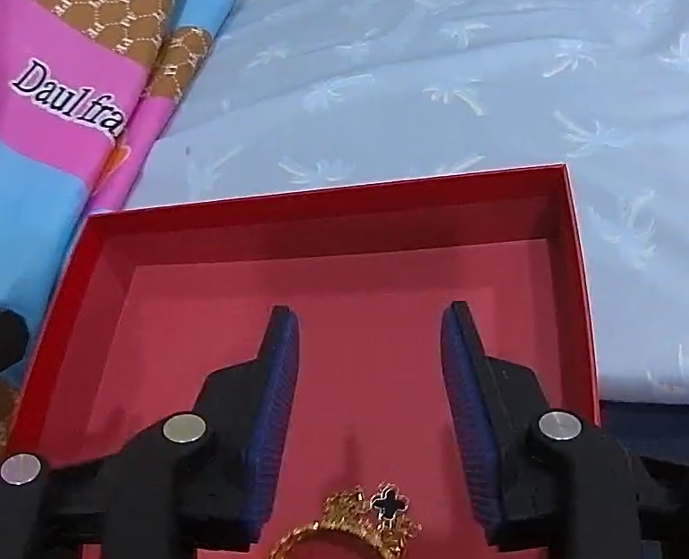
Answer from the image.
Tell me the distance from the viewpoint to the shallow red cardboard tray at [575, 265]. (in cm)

I'd say 19 centimeters.

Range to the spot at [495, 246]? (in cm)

About 25 centimeters.

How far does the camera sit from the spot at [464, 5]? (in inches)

18 inches.

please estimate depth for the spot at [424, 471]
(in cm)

Close to 21 centimeters.

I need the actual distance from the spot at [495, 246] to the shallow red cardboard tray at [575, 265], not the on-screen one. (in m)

About 0.06 meters apart.

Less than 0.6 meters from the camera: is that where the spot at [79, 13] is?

Yes

